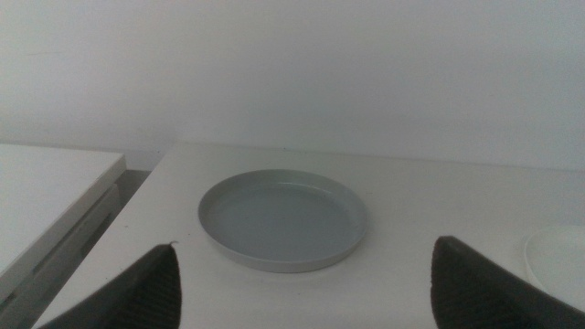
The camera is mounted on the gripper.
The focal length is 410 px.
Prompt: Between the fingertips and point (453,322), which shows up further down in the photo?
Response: Point (453,322) is further down in the photo.

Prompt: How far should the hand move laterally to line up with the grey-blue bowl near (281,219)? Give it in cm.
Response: About 1.6 centimeters left, I think.

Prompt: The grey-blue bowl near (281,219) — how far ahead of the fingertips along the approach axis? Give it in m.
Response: Around 0.309 meters to go.

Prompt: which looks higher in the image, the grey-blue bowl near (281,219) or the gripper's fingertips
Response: In the image, the grey-blue bowl near (281,219) appears higher than the gripper's fingertips.

